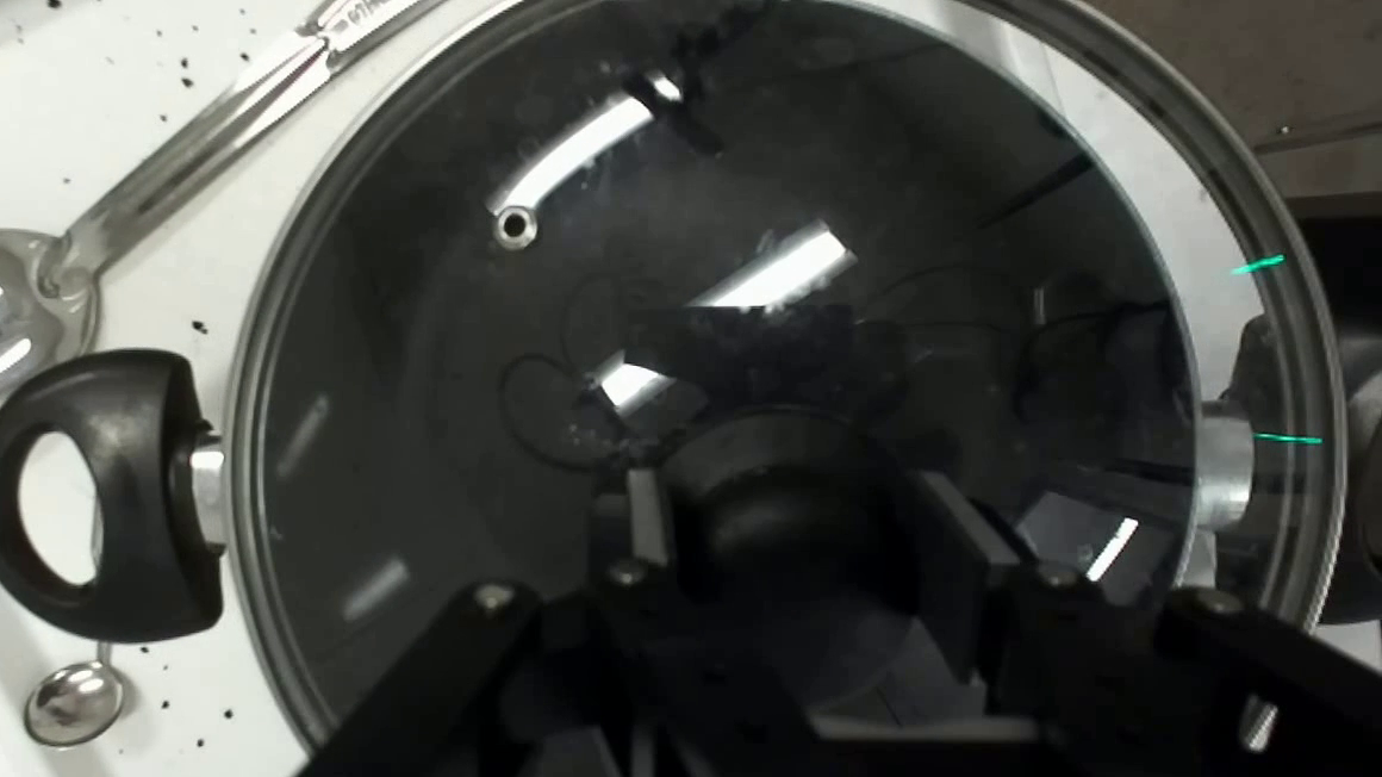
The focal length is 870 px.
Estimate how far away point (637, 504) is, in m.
0.15
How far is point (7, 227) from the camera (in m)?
0.34
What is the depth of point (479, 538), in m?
0.23
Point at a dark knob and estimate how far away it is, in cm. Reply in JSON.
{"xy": [797, 523], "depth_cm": 16.1}
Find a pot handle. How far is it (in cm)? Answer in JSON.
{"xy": [149, 489], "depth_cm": 23.3}
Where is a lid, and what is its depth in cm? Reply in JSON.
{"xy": [393, 359], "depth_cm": 22.3}
